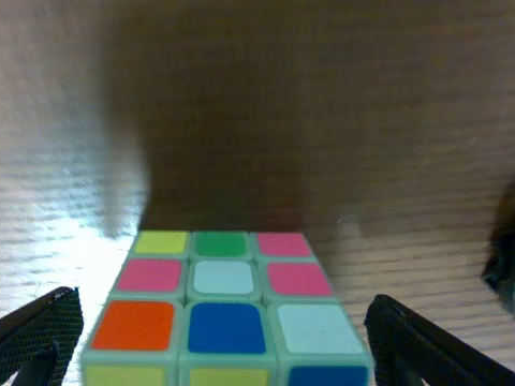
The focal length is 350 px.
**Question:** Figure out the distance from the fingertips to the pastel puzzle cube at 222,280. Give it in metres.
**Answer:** 0.015 m

